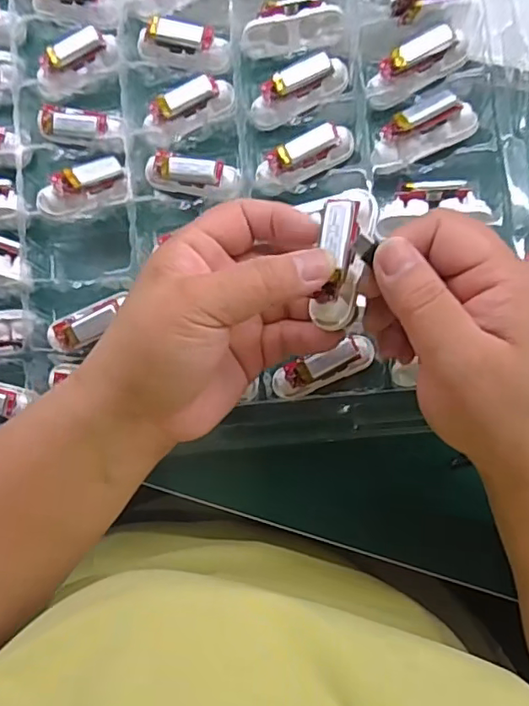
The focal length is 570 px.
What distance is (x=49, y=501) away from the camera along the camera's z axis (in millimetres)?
264

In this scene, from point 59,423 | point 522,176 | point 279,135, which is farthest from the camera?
point 279,135

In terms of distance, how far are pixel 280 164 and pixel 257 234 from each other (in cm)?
9.3

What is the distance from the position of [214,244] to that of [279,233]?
32mm

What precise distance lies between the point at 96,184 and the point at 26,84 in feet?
0.286

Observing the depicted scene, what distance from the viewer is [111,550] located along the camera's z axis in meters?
0.390

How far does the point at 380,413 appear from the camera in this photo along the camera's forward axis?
334 millimetres

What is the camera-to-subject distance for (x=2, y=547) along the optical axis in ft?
0.862

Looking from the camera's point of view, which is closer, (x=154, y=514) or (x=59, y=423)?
(x=59, y=423)

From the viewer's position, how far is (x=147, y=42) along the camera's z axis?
0.385m

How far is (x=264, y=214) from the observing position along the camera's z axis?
0.279m

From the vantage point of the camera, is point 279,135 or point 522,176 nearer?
point 522,176

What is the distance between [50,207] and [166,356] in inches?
6.89

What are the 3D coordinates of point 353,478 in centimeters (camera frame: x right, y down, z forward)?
(6.6, 9.4, 41.7)

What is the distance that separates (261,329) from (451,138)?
16.8cm

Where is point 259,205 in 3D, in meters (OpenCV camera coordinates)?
(-0.003, -0.069, 0.279)

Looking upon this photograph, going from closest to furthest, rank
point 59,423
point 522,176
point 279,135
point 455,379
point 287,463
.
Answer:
1. point 455,379
2. point 59,423
3. point 522,176
4. point 279,135
5. point 287,463

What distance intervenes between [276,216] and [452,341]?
104mm

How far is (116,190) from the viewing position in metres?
0.373

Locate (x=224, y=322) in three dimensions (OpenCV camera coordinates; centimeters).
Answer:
(-1.7, -1.2, 24.0)

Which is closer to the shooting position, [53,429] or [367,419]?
[53,429]

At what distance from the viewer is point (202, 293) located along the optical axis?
9.25 inches

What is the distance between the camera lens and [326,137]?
35.3 cm
